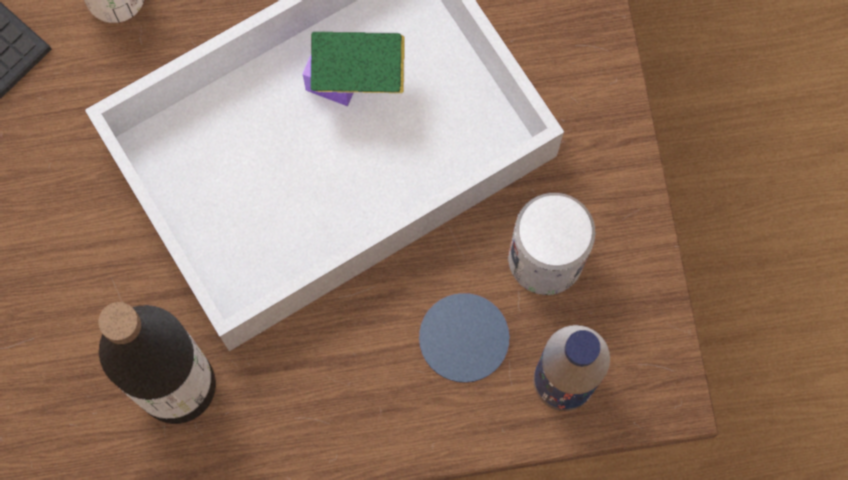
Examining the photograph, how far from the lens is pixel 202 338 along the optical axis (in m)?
1.47

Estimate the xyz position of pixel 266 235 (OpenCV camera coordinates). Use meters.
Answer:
(-0.156, -0.004, 1.498)

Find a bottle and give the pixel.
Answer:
(155,362)

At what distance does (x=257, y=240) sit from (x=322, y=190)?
0.269 feet

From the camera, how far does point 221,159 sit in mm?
1518

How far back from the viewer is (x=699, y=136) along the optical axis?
2.37 meters

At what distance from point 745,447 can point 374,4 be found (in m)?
1.02

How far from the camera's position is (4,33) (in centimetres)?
153.7

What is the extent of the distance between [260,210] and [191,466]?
10.24 inches

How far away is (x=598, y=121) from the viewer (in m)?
1.53

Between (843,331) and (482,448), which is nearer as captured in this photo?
(482,448)

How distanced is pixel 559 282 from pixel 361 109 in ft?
0.91

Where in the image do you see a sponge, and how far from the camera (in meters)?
(357, 62), 1.451 meters

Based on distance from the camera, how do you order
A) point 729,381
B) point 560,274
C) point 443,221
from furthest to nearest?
1. point 729,381
2. point 443,221
3. point 560,274

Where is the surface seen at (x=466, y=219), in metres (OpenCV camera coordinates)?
(0.042, -0.020, 1.507)

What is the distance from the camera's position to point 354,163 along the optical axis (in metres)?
1.52

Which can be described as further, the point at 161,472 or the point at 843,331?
the point at 843,331

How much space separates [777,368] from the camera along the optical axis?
2.27 metres

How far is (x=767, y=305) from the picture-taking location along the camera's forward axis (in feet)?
7.54
